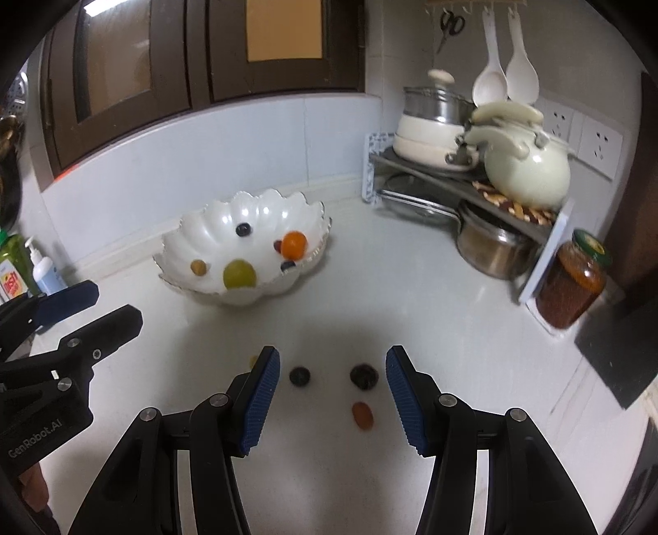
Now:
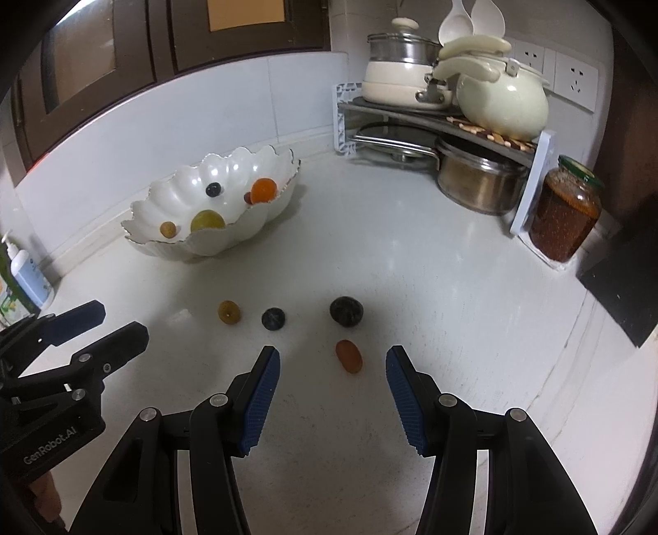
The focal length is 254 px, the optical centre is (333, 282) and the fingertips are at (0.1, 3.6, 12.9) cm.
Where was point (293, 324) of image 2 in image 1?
[316, 382]
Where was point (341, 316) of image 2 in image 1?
[359, 380]
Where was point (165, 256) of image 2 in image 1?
[196, 299]
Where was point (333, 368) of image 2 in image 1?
[348, 425]
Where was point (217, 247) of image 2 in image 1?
[249, 300]
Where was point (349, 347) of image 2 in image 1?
[364, 408]
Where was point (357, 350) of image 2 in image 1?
[370, 411]
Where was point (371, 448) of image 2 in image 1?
[374, 490]
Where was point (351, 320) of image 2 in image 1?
[367, 385]
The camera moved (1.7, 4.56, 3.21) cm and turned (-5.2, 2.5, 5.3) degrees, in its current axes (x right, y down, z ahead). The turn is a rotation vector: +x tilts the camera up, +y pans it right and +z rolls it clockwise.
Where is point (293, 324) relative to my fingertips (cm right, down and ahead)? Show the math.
Same point in image 1: (316, 382)
Lens distortion: too large to triangulate
Estimated depth: about 23.5 cm
Right of the camera = (x - centre x) * depth / focal length = (293 - 333) * 23.5 / 254 = -3.7 cm
Down from the camera = (y - centre y) * depth / focal length = (324 - 282) * 23.5 / 254 = 3.9 cm
From the fingertips = (right, down, depth) - fingertips = (-3.7, 3.9, 23.5) - (0.1, 3.6, 12.9) = (-3.8, 0.3, 10.6) cm
Would closing now pinch that exact spot? no
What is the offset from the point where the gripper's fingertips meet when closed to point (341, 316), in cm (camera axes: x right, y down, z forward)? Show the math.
Same point in image 1: (359, 380)
Lens distortion: too large to triangulate
Estimated depth: about 22.1 cm
Right of the camera = (x - centre x) * depth / focal length = (341 - 333) * 22.1 / 254 = 0.7 cm
Down from the camera = (y - centre y) * depth / focal length = (316 - 282) * 22.1 / 254 = 3.0 cm
From the fingertips = (right, down, depth) - fingertips = (0.7, 3.0, 22.1) - (0.1, 3.6, 12.9) = (0.6, -0.6, 9.2) cm
Would closing now pinch that exact spot? no
